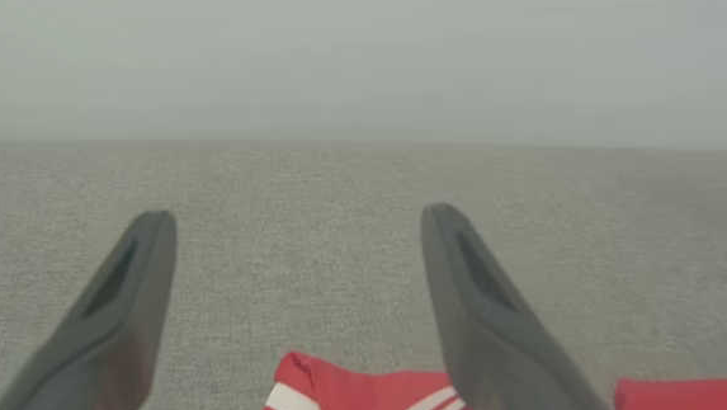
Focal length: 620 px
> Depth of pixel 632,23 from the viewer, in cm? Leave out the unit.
62.3
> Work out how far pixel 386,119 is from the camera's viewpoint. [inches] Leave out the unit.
24.8
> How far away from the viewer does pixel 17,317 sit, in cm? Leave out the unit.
25.9
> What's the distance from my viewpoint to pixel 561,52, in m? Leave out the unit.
0.625
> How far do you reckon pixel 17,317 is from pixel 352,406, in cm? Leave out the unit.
15.1
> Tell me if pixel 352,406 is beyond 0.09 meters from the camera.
yes
